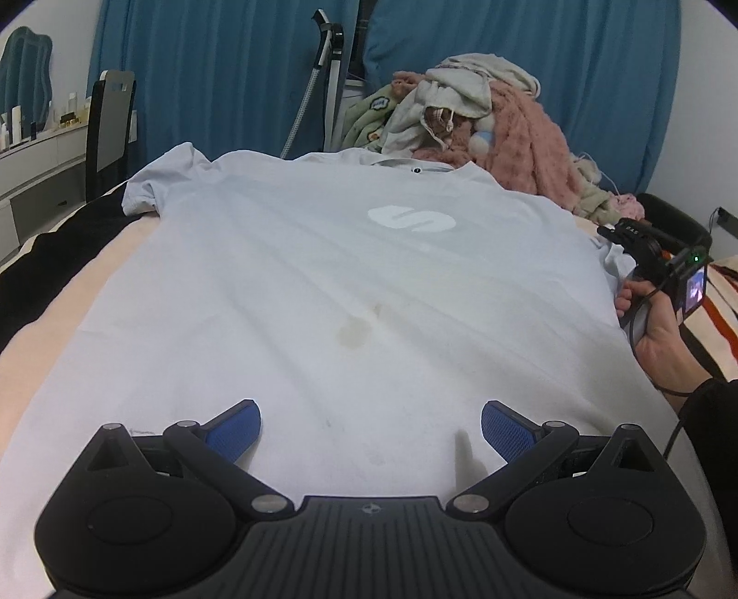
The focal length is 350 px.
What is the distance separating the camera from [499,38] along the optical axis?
1.09 metres

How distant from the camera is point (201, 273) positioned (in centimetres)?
25.6

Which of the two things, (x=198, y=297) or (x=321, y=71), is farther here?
(x=321, y=71)

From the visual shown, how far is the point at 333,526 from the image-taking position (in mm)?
54

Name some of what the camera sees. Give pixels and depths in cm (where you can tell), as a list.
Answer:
- chair (108, 123)
- pale grey T-shirt (351, 286): 27.0 cm
- garment steamer (331, 100): 116.3 cm

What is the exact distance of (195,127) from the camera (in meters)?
1.42

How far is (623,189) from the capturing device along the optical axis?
139.7 cm

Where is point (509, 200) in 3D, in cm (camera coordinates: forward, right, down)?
(51.3, 22.5, -19.9)

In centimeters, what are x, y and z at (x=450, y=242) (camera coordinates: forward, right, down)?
(34.7, 8.0, -8.2)

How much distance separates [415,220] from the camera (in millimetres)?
376

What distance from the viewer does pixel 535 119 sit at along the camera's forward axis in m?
0.91

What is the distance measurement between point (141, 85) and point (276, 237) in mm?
1940

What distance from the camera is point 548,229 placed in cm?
44.3

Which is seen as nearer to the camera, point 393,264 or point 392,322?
point 392,322

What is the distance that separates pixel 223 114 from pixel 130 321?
5.520 ft

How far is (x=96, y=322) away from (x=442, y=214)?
374 mm

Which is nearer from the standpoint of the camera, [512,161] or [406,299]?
[406,299]

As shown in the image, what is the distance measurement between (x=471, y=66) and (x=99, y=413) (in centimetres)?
141.0
